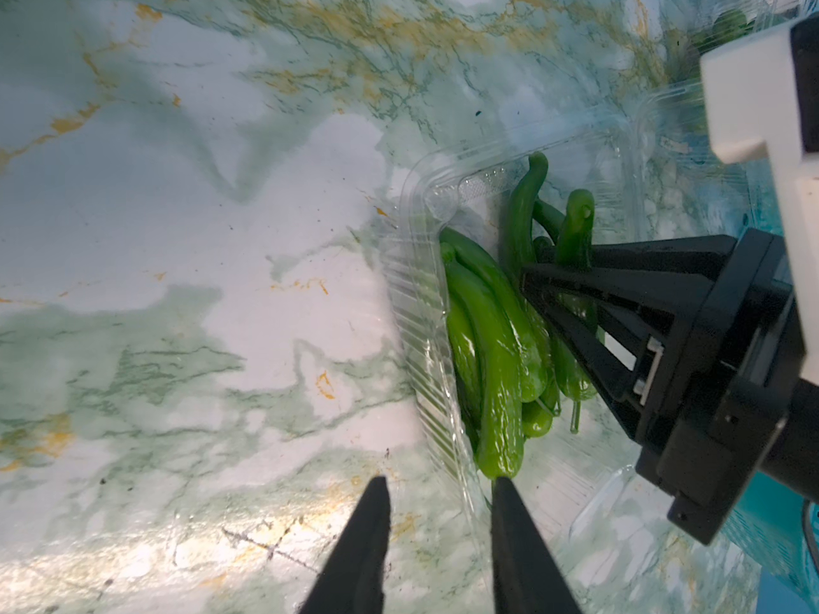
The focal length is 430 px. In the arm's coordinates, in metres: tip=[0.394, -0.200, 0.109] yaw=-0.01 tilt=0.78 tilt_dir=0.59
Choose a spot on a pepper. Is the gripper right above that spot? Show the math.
Pepper: at (472, 256)
Going straight down, the gripper lands at: (282, 385)
Gap right in the picture ≈ 0.078 m
Gap up in the picture ≈ 0.046 m
Picture right, in the arm's axes = (cos(yaw), sin(yaw)) = (cos(-0.01), sin(-0.01)) = (1.000, -0.010)
Picture up, in the arm's axes = (-sin(yaw), cos(yaw)) = (0.010, 1.000)
Move = gap right × picture right + gap up × picture up = 0.078 × (1.000, -0.010) + 0.046 × (0.010, 1.000) = (0.078, 0.045) m
Goal = tip + move = (0.394, -0.200) + (0.078, 0.045) = (0.472, -0.155) m
Distance to move = √(0.078² + 0.045²) = 0.090 m
Lined up (within 0.02 m)? 0.090 ≥ 0.02, so no
